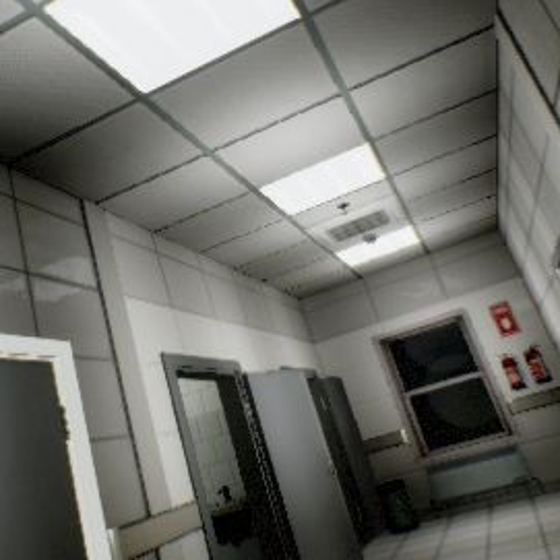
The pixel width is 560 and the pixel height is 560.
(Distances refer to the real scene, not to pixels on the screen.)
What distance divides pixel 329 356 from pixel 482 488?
2529 millimetres

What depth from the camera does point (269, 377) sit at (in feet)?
22.8

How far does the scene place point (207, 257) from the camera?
22.8 ft

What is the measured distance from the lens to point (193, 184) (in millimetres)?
4997

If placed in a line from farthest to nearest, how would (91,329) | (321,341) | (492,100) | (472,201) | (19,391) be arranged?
(321,341) > (472,201) > (492,100) > (91,329) > (19,391)

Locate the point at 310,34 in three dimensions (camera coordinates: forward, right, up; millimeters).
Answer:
(3572, 162, 1371)

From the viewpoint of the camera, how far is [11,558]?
2924 mm

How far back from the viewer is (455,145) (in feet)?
19.6

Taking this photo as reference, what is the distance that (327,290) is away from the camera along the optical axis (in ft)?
33.9

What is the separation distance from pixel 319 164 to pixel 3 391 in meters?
3.16

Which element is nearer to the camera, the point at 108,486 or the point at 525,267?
the point at 108,486

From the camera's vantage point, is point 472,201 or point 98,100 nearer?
point 98,100

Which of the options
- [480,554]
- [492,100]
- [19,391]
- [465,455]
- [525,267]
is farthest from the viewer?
[465,455]

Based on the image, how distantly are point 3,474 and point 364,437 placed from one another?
7437mm

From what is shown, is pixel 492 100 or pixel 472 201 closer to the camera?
pixel 492 100

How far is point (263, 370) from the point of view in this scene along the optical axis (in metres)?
7.42

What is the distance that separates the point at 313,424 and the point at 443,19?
4706 millimetres

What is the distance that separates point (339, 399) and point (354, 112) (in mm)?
5817

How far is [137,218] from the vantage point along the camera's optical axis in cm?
528

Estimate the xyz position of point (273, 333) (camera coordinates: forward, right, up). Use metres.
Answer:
(8.36, -0.13, -0.61)

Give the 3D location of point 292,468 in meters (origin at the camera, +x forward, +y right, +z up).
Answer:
(6.67, 0.06, -1.74)

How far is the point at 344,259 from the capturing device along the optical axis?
28.7 ft

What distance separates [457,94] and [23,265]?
10.8 ft
